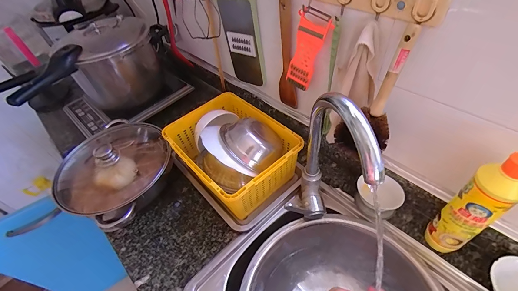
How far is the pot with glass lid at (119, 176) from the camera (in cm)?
62.6
